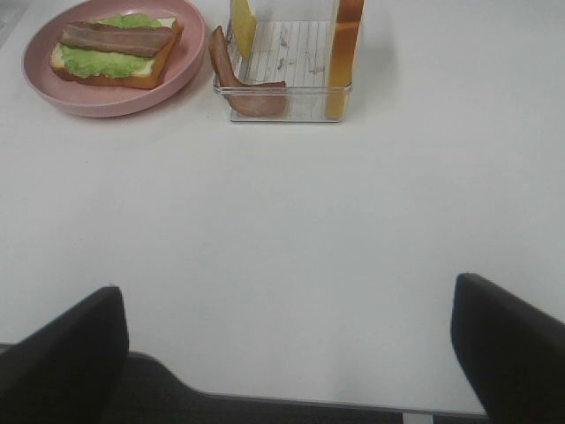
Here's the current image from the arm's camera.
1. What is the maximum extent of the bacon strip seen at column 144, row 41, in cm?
close to 12.8 cm
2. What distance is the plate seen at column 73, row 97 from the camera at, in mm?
I'd say 478 mm.
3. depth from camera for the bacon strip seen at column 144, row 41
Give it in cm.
Roughly 49.5 cm.
